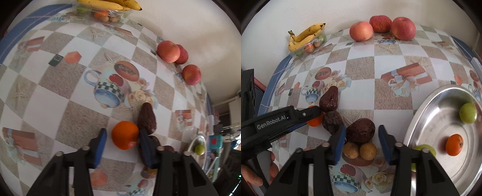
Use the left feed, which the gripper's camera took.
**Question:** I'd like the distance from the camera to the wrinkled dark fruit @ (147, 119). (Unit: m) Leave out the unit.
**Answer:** 0.128

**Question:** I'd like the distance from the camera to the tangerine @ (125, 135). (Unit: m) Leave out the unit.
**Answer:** 0.109

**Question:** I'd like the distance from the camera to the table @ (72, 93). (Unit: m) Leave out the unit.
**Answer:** 0.120

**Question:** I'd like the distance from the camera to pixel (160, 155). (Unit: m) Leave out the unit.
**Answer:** 0.068

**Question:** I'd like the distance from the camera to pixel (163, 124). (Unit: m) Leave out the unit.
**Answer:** 0.178

